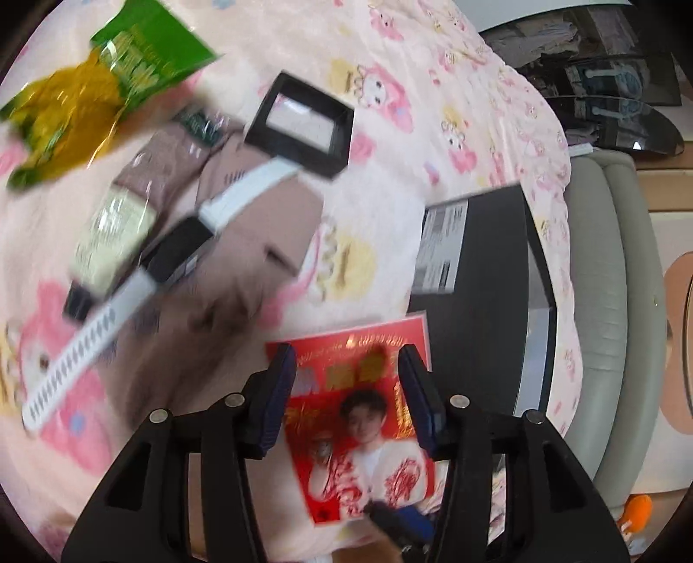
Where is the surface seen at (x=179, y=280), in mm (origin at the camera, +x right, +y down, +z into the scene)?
(-78, -1, 110)

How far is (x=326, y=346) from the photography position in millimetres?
133

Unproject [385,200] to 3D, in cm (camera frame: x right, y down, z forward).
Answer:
(3.3, -6.5, 20.4)

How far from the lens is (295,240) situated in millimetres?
144

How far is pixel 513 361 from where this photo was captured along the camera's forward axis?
140mm

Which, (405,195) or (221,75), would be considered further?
(405,195)

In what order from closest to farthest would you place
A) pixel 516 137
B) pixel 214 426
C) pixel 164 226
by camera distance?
pixel 214 426
pixel 164 226
pixel 516 137

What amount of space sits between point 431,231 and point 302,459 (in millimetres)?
221

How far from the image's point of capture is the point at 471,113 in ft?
1.136

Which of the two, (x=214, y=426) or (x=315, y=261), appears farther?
(x=315, y=261)

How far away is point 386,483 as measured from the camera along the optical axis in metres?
0.133

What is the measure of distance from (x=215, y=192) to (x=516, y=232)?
0.701ft

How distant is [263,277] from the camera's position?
12.7 cm

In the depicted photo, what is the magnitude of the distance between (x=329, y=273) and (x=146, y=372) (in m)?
0.119

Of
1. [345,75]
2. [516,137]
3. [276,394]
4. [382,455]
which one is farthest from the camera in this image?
[516,137]

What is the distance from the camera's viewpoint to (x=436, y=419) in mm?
70

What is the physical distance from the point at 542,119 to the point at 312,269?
3.288ft

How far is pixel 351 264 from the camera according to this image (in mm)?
178

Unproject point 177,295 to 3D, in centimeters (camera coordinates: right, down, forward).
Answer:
(-7.5, 0.6, 10.3)

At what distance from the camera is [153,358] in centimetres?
8.3

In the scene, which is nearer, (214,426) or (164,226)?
(214,426)

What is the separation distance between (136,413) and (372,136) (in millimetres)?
246

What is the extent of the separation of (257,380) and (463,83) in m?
0.537
